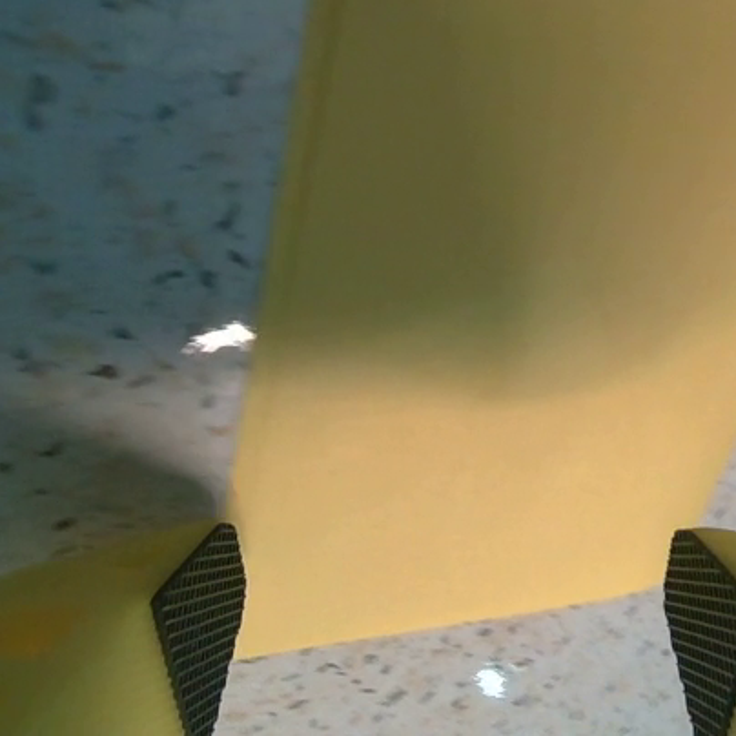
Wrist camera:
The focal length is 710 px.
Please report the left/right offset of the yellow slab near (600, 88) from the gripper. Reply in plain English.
Something like 0.018 m to the right.

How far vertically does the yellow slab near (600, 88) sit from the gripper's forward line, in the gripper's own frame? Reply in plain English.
Should be 0.056 m up.

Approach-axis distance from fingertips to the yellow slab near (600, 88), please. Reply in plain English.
The yellow slab near (600, 88): 0.024 m.

